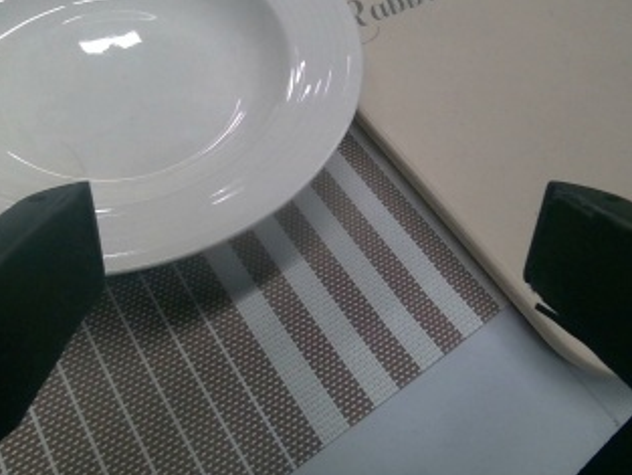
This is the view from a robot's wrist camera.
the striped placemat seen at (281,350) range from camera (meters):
0.160
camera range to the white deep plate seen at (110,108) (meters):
0.190
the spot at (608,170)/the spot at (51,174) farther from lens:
spot at (608,170)
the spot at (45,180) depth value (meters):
0.168
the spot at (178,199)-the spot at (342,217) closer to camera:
spot at (178,199)
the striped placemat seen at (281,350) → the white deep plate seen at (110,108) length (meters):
0.131
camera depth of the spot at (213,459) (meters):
0.140
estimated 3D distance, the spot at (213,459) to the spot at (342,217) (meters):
0.105
